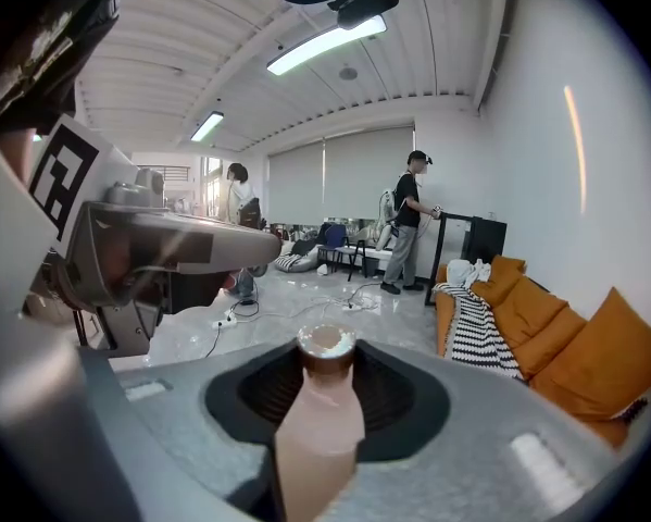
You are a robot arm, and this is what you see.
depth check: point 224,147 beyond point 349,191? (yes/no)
Yes.
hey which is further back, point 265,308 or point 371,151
Point 371,151.
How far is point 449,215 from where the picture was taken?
~1.45 m.
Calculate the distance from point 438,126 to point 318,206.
~2.73 m.
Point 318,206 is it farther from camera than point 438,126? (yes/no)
Yes.
